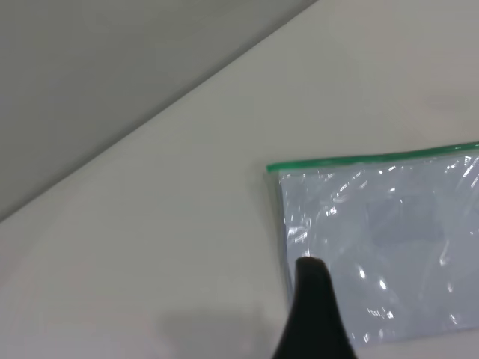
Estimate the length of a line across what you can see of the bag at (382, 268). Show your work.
Actual size ≈ 23.8 cm
Endpoints: (371, 155), (390, 342)
Apparent size = √((390 - 371)² + (342 - 155)²) = 188 px
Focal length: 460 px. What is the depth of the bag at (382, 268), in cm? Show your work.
Distance from the camera = focal length × actual size / apparent size = 460 × 23.8 / 188 = 58.2 cm
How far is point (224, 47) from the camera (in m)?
0.627
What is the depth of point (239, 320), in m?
0.554
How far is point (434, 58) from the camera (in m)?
0.662
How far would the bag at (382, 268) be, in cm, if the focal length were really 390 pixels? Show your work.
Distance from the camera = focal length × actual size / apparent size = 390 × 23.8 / 188 = 49.4 cm
